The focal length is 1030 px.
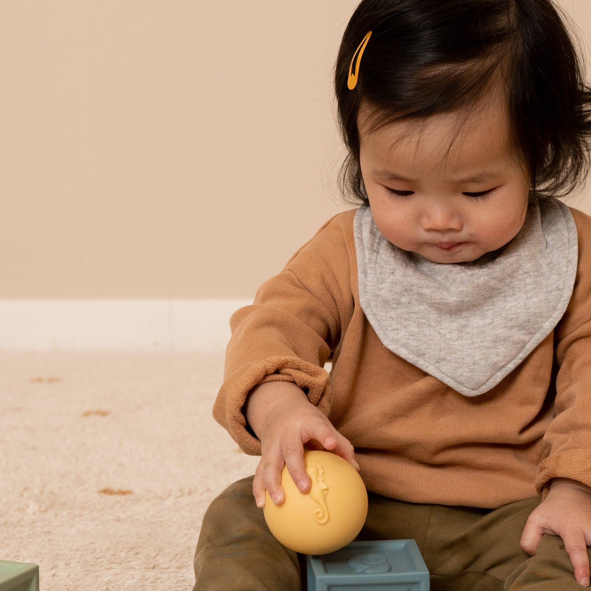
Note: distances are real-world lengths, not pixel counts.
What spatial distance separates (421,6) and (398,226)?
18 cm

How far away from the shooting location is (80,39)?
2103mm

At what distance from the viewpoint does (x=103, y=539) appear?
1013 mm

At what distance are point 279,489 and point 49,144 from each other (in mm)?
1536

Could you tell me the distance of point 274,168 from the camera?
2.12 m

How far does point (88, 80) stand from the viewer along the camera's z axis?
211 cm

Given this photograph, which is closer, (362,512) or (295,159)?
(362,512)

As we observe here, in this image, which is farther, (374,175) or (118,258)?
(118,258)

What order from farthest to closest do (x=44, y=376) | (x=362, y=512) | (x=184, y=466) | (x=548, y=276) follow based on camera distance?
(x=44, y=376) → (x=184, y=466) → (x=548, y=276) → (x=362, y=512)

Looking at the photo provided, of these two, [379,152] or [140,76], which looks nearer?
[379,152]

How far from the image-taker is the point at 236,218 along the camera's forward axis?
214cm

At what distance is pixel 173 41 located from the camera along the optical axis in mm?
2099

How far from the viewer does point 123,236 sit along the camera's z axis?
2.15 m

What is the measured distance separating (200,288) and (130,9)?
0.58 metres

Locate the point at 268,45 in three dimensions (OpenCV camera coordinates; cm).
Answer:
(-5, -50, 209)

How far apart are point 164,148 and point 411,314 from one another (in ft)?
4.23

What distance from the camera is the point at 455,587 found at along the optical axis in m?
0.89

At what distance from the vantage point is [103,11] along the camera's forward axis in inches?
82.5

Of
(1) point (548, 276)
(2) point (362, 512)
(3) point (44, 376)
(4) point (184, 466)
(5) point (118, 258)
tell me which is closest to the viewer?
(2) point (362, 512)

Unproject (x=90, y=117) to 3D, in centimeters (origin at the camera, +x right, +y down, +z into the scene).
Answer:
(-42, -36, 212)

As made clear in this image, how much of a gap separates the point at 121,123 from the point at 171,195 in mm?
178

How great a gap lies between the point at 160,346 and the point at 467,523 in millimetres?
1337

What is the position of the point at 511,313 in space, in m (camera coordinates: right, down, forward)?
(0.19, 0.02, 0.92)
